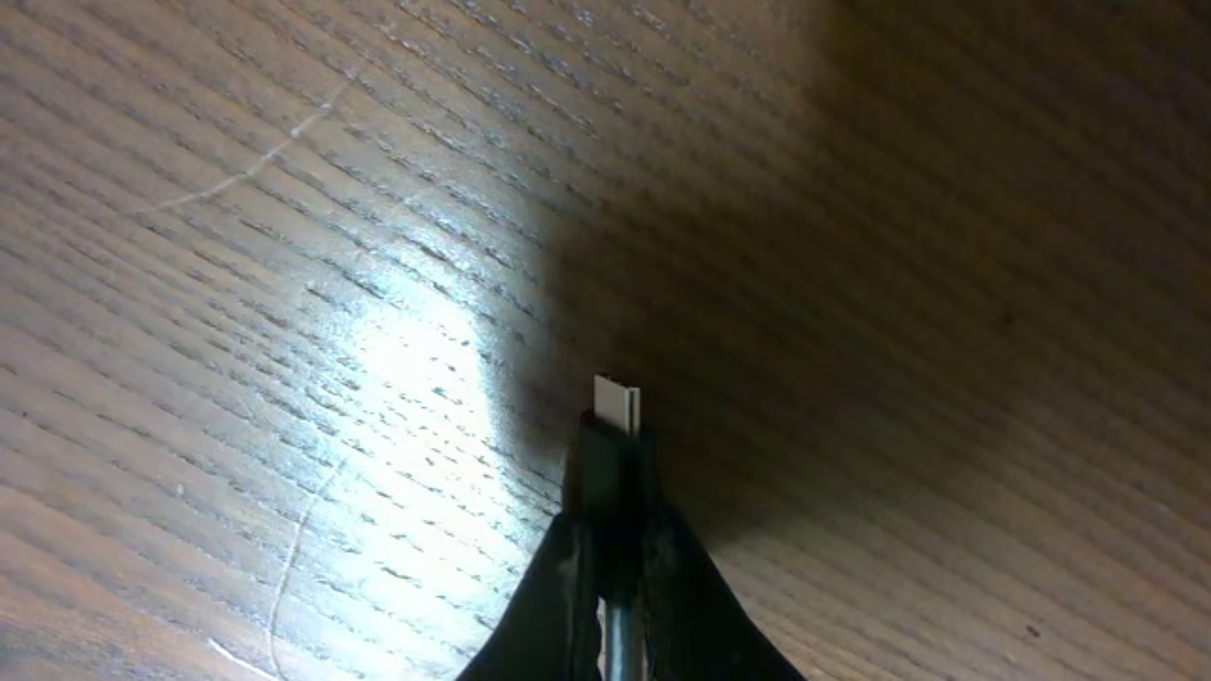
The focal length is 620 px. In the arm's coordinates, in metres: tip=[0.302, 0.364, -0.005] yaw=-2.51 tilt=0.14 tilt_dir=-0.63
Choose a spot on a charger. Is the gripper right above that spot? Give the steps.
Charger: pixel (610, 454)
Where the gripper would land: (599, 547)
Error right in the picture ~ 0.002 m
Error up in the picture ~ 0.020 m
Picture right, in the arm's axes = (cos(yaw), sin(yaw)) = (cos(-2.51), sin(-2.51)) = (-0.807, -0.590)
Picture up, in the arm's axes = (-sin(yaw), cos(yaw)) = (0.590, -0.807)
Move = error right * picture right + error up * picture up = 0.002 * (-0.807, -0.590) + 0.020 * (0.590, -0.807) = (0.010, -0.017) m
Target = tip + move = (0.302, 0.364) + (0.010, -0.017) = (0.312, 0.347) m
Distance to move = sqrt(0.010**2 + (-0.017)**2) = 0.01972 m
Lined up (within 0.02 m)? 0.01972 < 0.02, so yes
